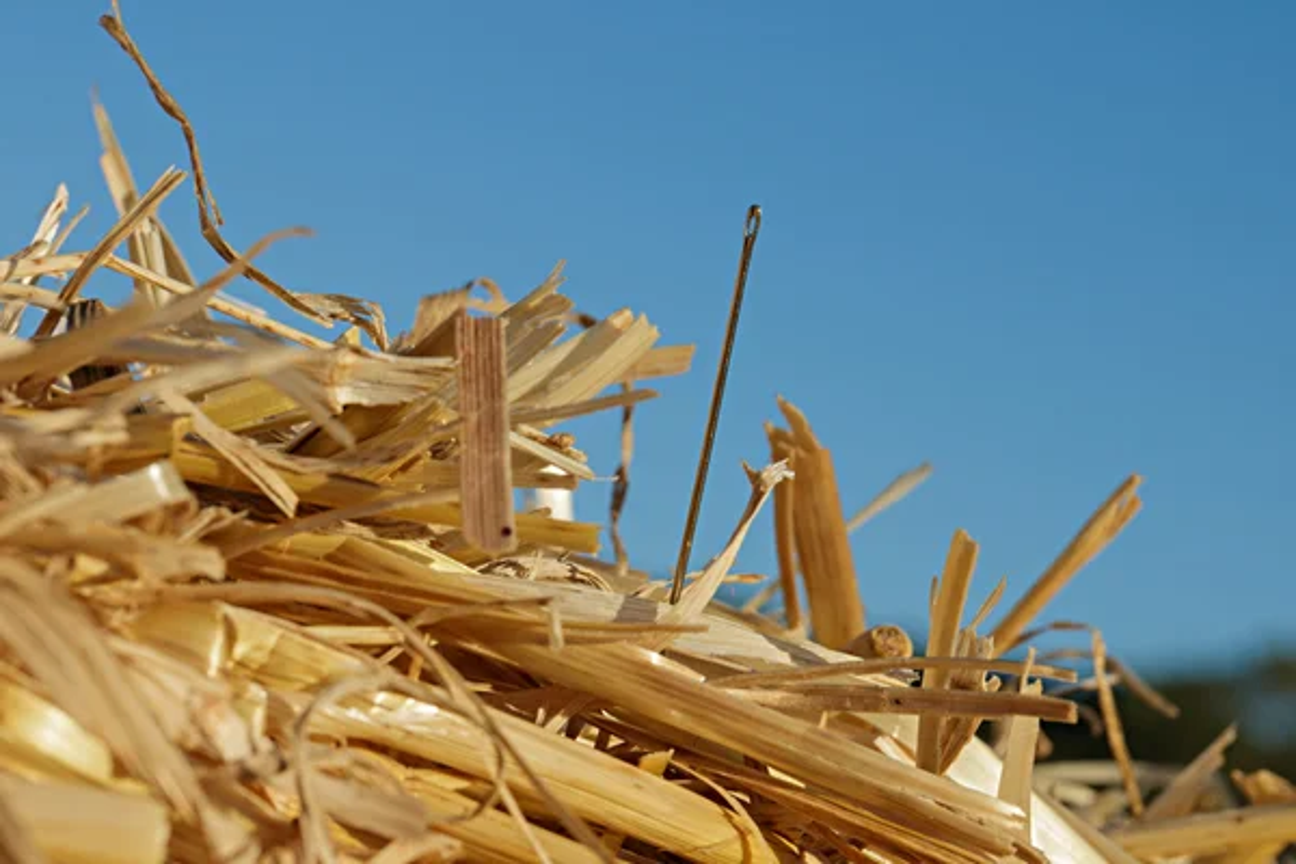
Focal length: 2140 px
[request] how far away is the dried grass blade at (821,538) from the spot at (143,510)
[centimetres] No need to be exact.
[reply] 10 cm
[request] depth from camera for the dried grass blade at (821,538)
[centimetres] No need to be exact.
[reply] 22 cm
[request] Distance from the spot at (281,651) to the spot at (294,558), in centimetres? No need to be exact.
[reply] 1 cm
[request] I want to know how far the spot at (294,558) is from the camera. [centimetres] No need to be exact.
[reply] 16 cm
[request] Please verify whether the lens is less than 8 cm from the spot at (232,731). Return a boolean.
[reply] false
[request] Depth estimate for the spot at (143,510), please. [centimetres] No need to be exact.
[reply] 14 cm
